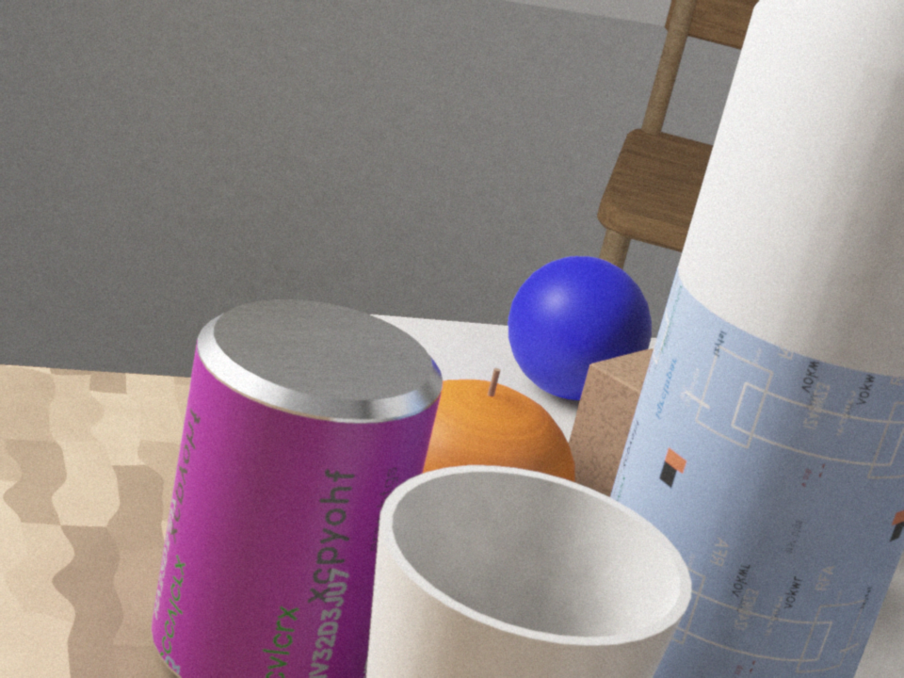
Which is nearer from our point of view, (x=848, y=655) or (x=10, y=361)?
(x=848, y=655)

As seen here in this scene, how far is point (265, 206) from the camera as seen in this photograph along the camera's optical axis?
113.72 inches

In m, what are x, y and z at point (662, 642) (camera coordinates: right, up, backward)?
(0.051, -0.074, -0.376)

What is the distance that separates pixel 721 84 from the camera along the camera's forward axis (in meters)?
4.691

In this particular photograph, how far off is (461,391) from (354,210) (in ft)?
8.046

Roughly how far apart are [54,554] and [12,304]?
1840 mm

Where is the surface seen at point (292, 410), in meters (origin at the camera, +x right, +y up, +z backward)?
(-0.044, -0.020, -0.426)

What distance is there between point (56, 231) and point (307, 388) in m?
2.237

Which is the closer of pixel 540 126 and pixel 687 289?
pixel 687 289

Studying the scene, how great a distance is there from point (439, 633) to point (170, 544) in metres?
0.133

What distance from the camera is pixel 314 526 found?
0.442 m

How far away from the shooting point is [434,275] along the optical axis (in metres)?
2.755

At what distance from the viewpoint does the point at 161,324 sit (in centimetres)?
233.4

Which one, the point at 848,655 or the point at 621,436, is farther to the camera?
the point at 621,436

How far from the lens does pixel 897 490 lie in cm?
42.9

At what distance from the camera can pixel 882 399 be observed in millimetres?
411

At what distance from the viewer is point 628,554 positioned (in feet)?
1.374
